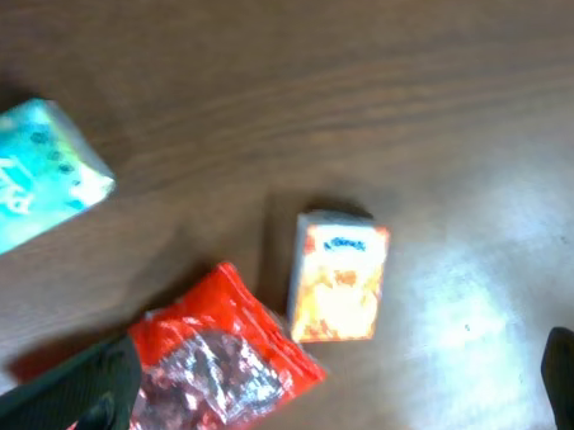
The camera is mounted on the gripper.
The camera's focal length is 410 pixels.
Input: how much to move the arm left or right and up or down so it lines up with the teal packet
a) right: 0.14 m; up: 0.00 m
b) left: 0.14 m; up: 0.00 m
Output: b) left: 0.14 m; up: 0.00 m
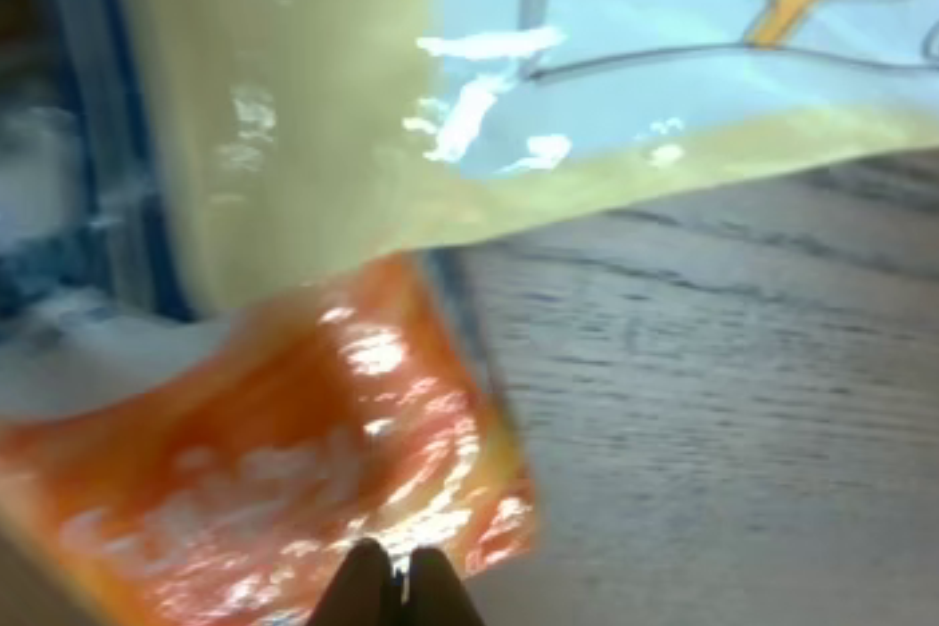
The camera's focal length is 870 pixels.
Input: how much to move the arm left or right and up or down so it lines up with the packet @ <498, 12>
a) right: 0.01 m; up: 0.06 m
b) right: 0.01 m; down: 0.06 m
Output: a) right: 0.01 m; up: 0.06 m
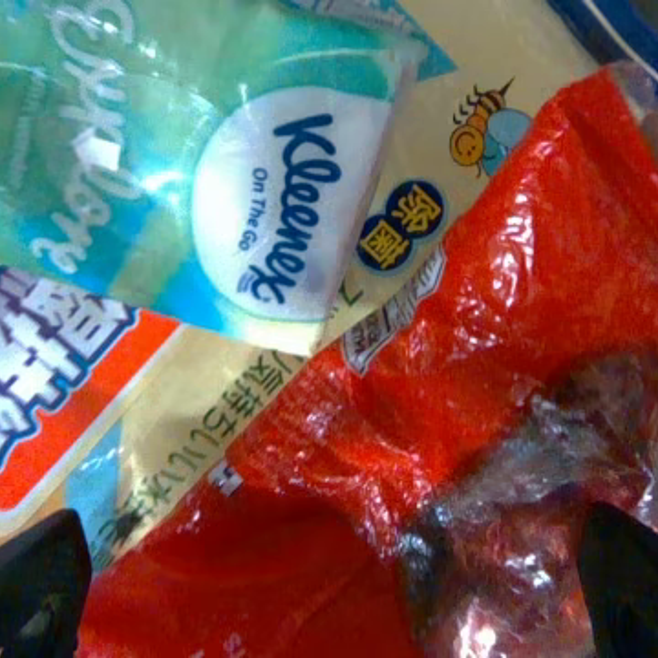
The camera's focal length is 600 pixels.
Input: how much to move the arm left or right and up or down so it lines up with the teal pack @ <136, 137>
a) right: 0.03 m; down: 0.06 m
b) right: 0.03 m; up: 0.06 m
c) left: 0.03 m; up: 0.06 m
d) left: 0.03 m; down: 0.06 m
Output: c) left: 0.03 m; up: 0.06 m
